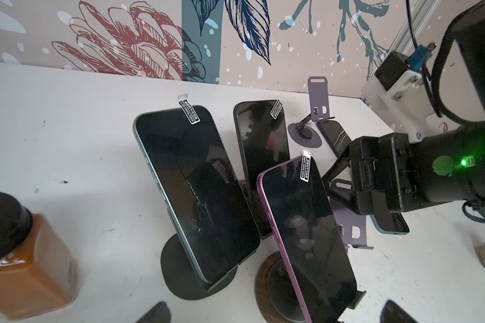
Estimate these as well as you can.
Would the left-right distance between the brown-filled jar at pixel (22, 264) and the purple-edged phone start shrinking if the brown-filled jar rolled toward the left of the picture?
no
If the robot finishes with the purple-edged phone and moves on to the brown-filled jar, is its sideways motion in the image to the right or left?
left
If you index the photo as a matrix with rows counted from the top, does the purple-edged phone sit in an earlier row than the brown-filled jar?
yes
